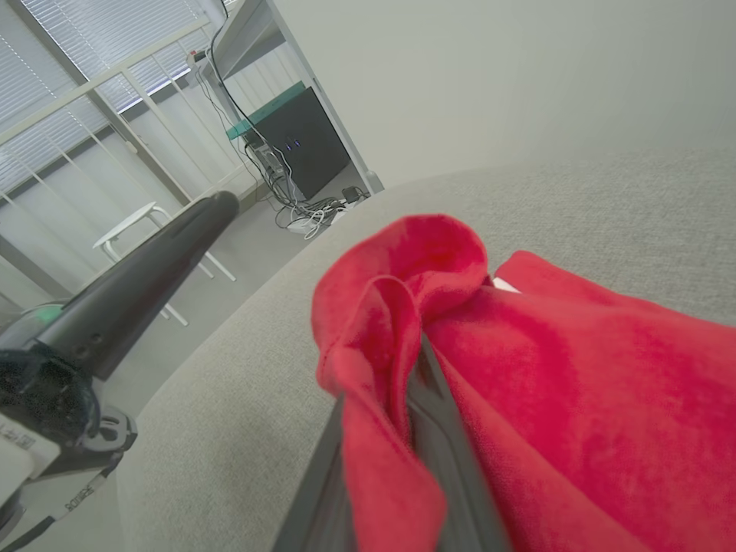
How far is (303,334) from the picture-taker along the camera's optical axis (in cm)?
32.3

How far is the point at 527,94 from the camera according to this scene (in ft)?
2.157

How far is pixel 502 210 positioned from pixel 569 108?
17.35 inches

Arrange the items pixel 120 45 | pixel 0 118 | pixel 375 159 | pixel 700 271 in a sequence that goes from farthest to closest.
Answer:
1. pixel 120 45
2. pixel 0 118
3. pixel 375 159
4. pixel 700 271

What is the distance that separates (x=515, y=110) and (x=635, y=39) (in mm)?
213

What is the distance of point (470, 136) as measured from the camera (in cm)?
79.8

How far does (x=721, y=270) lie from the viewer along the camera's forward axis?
15.8cm

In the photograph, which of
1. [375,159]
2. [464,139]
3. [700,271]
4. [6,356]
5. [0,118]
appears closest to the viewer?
[6,356]

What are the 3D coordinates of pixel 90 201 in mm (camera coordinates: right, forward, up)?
(-1786, 2515, 477)

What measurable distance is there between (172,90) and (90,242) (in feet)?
3.684

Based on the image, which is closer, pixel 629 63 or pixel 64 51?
pixel 629 63

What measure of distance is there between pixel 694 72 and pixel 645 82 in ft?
0.190

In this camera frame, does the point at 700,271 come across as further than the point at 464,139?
No

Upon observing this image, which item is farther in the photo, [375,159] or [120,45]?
[120,45]

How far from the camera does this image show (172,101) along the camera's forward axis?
103.46 inches

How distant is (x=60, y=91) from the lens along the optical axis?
233.8 centimetres

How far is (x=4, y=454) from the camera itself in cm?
10.5

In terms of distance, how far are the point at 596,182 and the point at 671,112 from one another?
39.1 cm

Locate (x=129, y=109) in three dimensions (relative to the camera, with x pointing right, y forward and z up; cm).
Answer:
(-152.0, 252.1, 105.9)

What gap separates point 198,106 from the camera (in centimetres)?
270.3

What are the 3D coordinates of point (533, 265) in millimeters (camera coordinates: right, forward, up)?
(83, 186, 5)

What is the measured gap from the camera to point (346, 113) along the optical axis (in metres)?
1.018

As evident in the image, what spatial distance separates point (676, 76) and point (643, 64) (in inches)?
1.79
